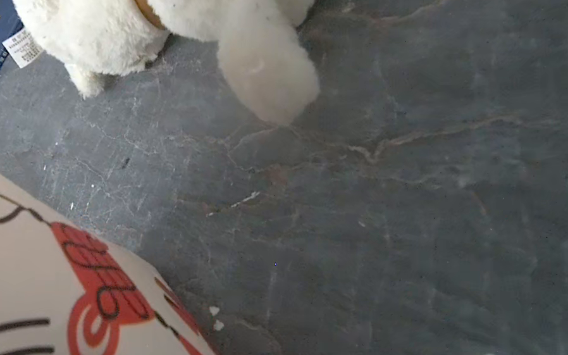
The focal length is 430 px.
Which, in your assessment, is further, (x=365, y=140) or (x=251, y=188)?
(x=251, y=188)

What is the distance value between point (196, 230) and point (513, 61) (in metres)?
0.159

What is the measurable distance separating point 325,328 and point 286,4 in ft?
0.482

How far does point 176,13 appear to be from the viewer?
0.239m

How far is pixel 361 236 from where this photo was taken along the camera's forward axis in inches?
8.13

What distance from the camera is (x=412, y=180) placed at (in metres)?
0.205

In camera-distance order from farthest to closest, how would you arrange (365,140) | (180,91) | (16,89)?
1. (16,89)
2. (180,91)
3. (365,140)

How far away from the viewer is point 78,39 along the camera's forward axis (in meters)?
0.273

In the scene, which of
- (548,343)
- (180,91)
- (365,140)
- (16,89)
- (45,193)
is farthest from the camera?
(16,89)

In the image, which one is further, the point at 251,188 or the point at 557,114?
the point at 251,188

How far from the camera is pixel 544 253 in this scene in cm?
18.0

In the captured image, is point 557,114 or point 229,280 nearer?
point 557,114

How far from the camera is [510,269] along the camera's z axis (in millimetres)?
182

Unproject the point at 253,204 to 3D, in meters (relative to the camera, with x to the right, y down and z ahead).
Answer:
(-0.018, 0.013, 0.235)

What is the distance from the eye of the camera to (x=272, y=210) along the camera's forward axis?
0.229 metres

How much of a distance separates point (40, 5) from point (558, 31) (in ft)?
0.927

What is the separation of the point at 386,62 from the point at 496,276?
97 millimetres

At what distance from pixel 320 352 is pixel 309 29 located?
15.7 cm

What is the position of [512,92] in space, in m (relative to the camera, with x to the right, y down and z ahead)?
(0.081, -0.032, 0.201)

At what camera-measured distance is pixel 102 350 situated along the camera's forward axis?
90mm

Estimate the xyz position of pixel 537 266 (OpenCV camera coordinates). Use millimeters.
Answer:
(77, 26, 179)

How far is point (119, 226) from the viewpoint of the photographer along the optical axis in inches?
11.02

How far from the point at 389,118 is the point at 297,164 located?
0.148 feet
